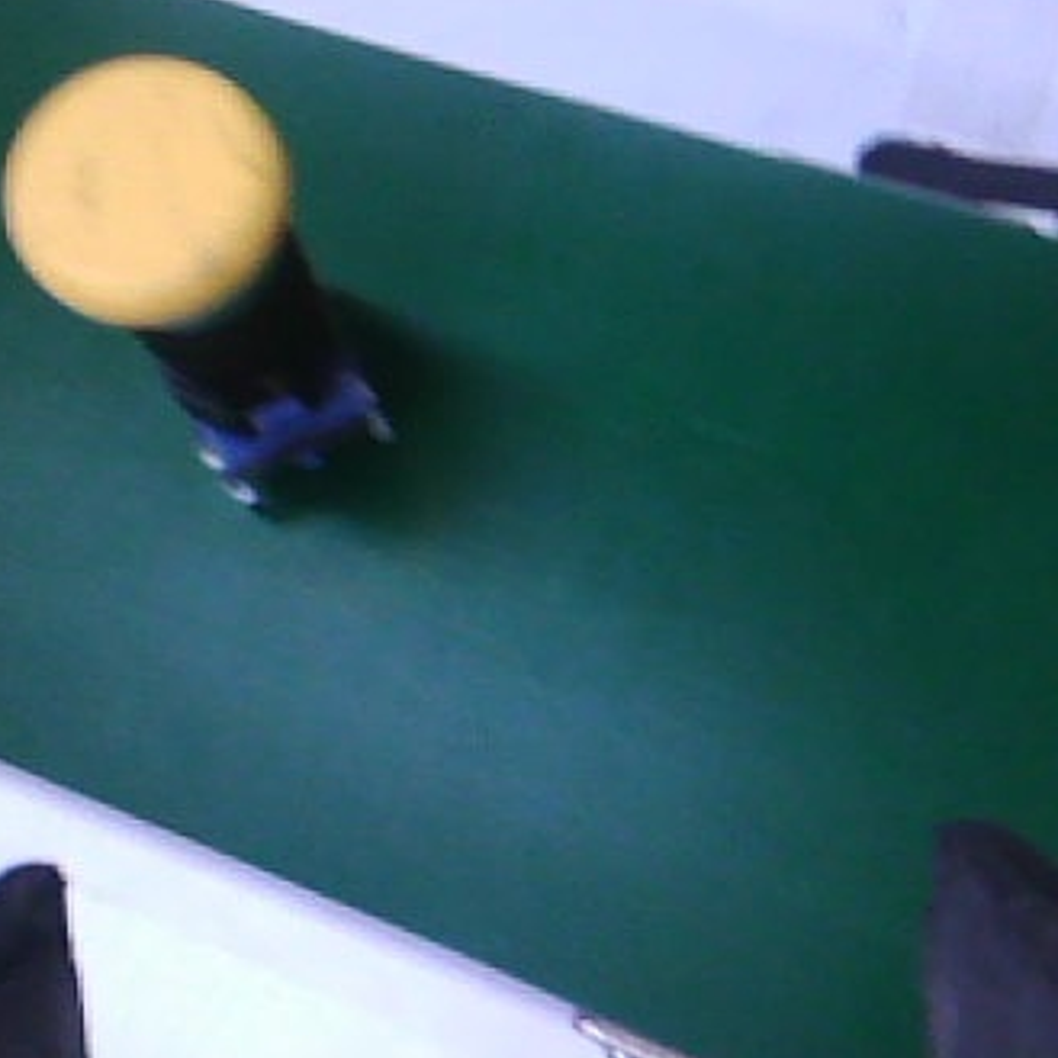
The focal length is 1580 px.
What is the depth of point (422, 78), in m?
0.295
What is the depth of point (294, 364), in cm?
23.9
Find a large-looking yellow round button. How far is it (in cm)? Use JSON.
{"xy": [149, 178], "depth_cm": 19.7}
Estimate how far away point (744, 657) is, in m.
0.258
